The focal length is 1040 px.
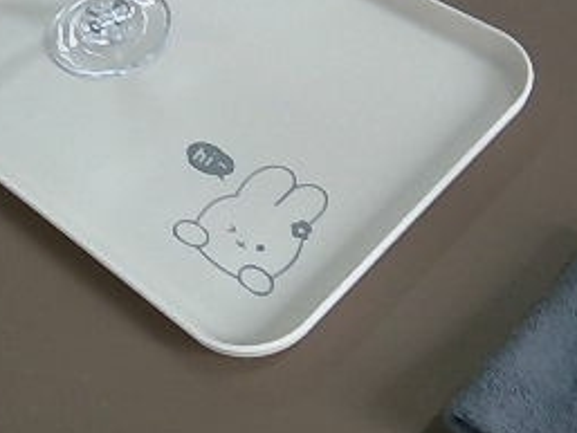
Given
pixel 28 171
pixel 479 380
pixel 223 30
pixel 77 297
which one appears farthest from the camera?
pixel 223 30

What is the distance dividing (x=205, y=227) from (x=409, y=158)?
10.2 centimetres

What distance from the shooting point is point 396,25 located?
1.811 feet

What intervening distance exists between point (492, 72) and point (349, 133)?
0.08m

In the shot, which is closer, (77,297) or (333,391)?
(333,391)

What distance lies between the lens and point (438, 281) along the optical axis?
0.46 m

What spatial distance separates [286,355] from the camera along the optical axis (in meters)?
0.44

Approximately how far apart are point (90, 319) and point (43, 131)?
12.0 cm

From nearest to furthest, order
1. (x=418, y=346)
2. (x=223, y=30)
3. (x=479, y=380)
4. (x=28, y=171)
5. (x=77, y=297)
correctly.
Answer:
(x=479, y=380)
(x=418, y=346)
(x=77, y=297)
(x=28, y=171)
(x=223, y=30)

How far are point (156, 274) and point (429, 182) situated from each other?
0.13 metres

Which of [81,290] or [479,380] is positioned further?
[81,290]

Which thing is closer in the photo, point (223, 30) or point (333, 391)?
point (333, 391)

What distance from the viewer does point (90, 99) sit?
0.54 meters

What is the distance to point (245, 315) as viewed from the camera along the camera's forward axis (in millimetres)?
456

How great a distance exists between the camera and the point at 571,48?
0.53 m

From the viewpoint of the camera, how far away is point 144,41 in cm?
56.0

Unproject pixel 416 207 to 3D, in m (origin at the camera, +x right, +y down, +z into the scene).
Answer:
(0.056, -0.004, 0.469)

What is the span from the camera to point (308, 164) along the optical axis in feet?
1.65

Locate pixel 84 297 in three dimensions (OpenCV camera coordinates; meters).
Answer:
(-0.094, 0.037, 0.471)

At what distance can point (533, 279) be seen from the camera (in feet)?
1.50

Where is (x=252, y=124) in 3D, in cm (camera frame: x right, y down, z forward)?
(-1.8, -4.6, 52.1)

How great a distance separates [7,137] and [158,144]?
8.2 cm

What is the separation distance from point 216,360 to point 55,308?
0.08 meters
